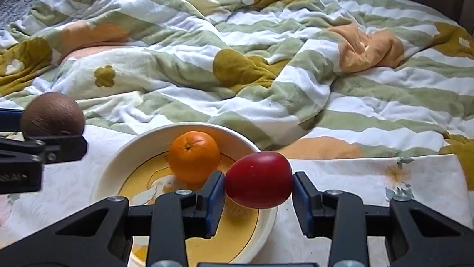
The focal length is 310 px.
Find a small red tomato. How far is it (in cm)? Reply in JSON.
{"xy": [260, 180], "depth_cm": 13.0}
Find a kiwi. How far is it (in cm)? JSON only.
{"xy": [54, 114], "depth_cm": 18.2}
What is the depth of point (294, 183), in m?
0.130
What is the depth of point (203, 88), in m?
0.736
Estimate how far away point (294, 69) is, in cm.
68.5
